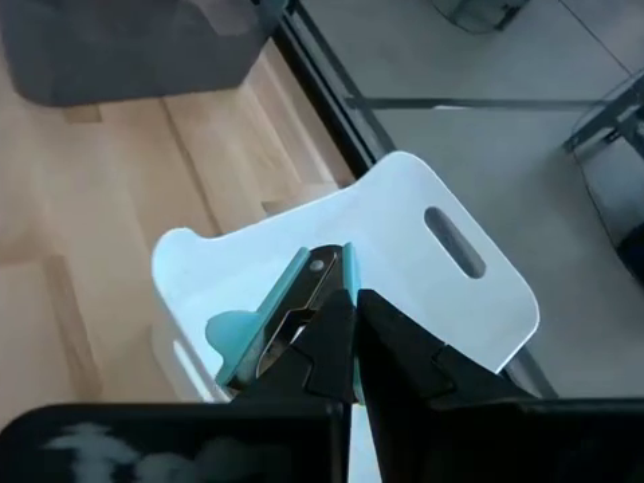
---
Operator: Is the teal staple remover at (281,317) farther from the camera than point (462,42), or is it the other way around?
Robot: point (462,42)
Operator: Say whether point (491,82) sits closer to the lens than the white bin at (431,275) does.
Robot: no
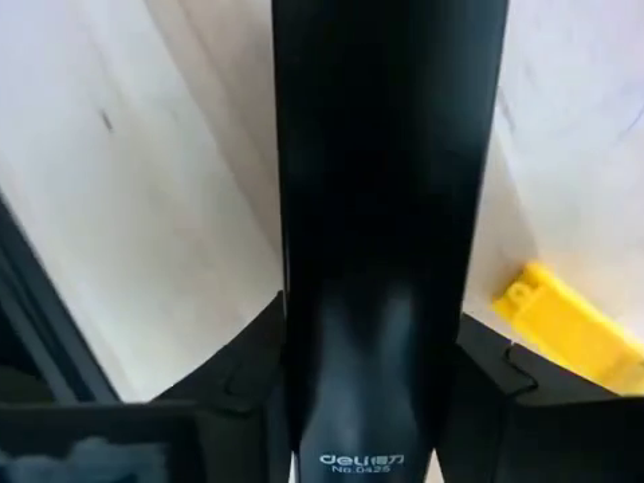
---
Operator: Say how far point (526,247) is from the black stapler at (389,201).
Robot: approximately 7.4cm
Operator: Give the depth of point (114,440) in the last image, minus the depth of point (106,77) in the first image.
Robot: -25.6cm
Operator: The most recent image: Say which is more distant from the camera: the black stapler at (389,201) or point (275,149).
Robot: point (275,149)
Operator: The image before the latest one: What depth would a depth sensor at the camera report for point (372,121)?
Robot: approximately 203.1cm
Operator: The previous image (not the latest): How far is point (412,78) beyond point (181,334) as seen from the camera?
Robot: approximately 223.1cm
